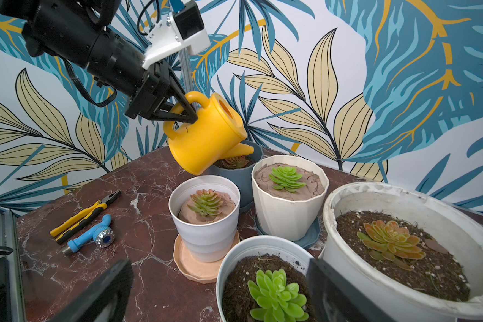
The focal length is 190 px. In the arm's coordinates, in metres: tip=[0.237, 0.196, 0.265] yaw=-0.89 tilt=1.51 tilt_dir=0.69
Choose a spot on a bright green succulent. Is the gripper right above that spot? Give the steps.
Bright green succulent: pixel (276, 300)
Going straight down, the gripper lands: below the image
Offset right in the image ≈ 0.049 m
Offset up in the image ≈ 0.046 m
Image right, in the arm's axes = (cos(yaw), sin(yaw)) = (cos(-0.89), sin(-0.89)) = (0.629, -0.777)
Image up, in the arm's axes = (-sin(yaw), cos(yaw)) = (0.777, 0.629)
Move = offset right * image right + offset up * image up = 0.049 * (0.629, -0.777) + 0.046 * (0.777, 0.629) = (0.067, -0.009) m
Target = tip + move = (0.237, 0.196) + (0.067, -0.009) = (0.304, 0.187) m
Length of the move = sqrt(0.067^2 + (-0.009)^2) = 0.068 m
Lined up (within 0.02 m)? 0.068 >= 0.02, so no
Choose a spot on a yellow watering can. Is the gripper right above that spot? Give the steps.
Yellow watering can: pixel (204, 134)
Going straight down, the gripper lands: below the image
Offset right in the image ≈ -0.028 m
Offset up in the image ≈ 0.235 m
Image right, in the arm's axes = (cos(yaw), sin(yaw)) = (cos(-0.89), sin(-0.89)) = (0.629, -0.777)
Image up, in the arm's axes = (-sin(yaw), cos(yaw)) = (0.777, 0.629)
Move = offset right * image right + offset up * image up = -0.028 * (0.629, -0.777) + 0.235 * (0.777, 0.629) = (0.165, 0.170) m
Target = tip + move = (0.237, 0.196) + (0.165, 0.170) = (0.402, 0.366) m
Length of the move = sqrt(0.165^2 + 0.170^2) = 0.237 m
Lined up (within 0.02 m)? 0.237 >= 0.02, so no
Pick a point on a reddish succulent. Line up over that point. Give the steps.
Reddish succulent: pixel (235, 162)
Going straight down, the gripper lands: below the image
Offset right in the image ≈ 0.024 m
Offset up in the image ≈ 0.324 m
Image right, in the arm's axes = (cos(yaw), sin(yaw)) = (cos(-0.89), sin(-0.89)) = (0.629, -0.777)
Image up, in the arm's axes = (-sin(yaw), cos(yaw)) = (0.777, 0.629)
Move = offset right * image right + offset up * image up = 0.024 * (0.629, -0.777) + 0.324 * (0.777, 0.629) = (0.267, 0.185) m
Target = tip + move = (0.237, 0.196) + (0.267, 0.185) = (0.504, 0.381) m
Length of the move = sqrt(0.267^2 + 0.185^2) = 0.325 m
Lined up before moving (within 0.02 m)? 0.325 >= 0.02, so no
